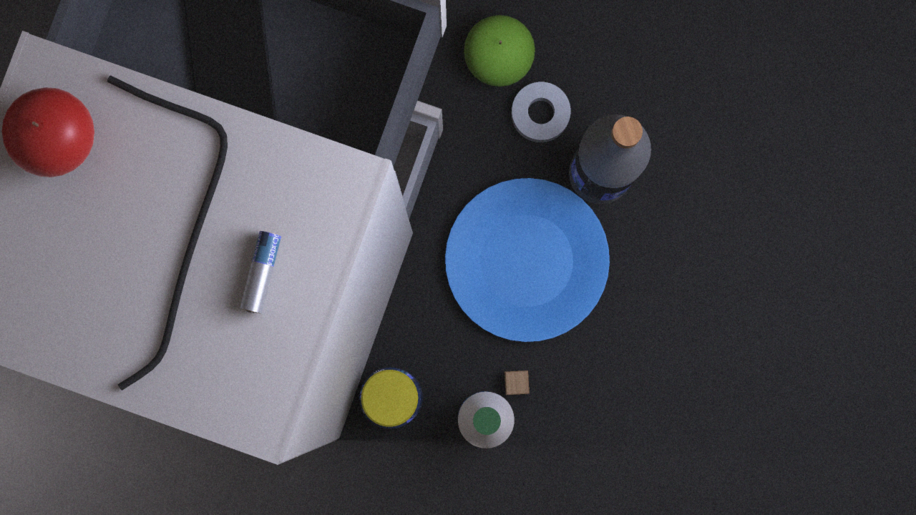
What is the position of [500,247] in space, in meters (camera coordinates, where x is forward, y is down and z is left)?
(1.834, -0.012, -0.051)

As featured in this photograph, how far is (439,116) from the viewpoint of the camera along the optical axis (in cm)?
170.8

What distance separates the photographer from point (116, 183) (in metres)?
1.25

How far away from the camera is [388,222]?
1.44 m

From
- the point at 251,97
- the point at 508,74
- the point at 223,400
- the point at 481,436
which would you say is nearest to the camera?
the point at 223,400

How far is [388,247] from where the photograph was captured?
155.2 cm

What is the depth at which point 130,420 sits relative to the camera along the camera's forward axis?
5.973 feet

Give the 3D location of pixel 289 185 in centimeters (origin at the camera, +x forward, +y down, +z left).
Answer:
(125.2, -5.9, 13.8)

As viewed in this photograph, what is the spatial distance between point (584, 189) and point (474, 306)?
191mm

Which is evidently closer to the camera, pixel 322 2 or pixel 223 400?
pixel 223 400

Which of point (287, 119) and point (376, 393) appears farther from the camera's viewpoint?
point (376, 393)

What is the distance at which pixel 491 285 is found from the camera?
1830mm

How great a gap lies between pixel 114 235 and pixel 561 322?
0.70 metres

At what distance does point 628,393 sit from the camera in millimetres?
1823

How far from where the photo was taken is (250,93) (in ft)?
4.58

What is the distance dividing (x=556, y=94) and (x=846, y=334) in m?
0.45

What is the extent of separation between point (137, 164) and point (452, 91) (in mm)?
664
